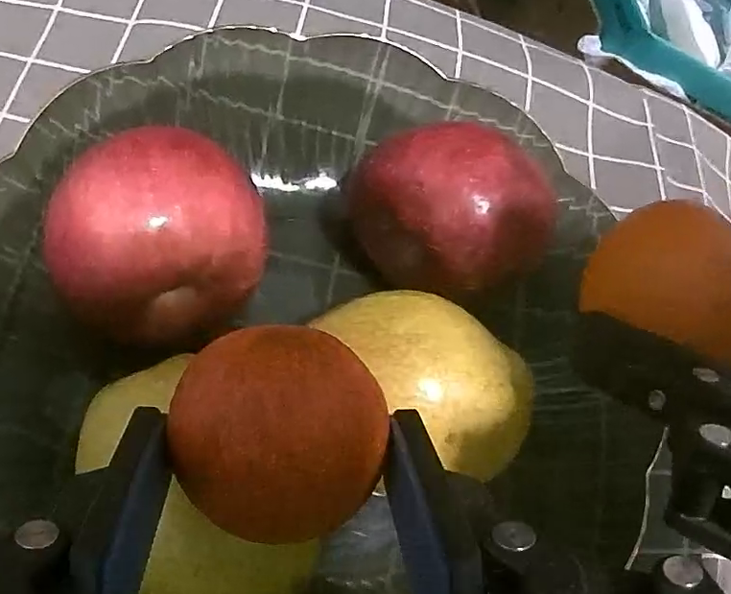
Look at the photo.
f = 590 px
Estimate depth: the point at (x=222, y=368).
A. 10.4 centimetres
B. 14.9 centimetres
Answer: A
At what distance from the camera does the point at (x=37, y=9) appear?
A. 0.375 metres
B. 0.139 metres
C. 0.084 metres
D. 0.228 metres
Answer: D
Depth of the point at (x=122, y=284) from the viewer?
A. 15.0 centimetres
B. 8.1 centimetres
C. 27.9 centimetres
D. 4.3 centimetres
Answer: A
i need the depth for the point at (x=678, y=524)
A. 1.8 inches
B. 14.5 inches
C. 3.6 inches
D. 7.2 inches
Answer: C
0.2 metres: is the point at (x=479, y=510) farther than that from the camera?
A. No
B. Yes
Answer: A
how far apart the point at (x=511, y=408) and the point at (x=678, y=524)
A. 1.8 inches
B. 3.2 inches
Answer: B
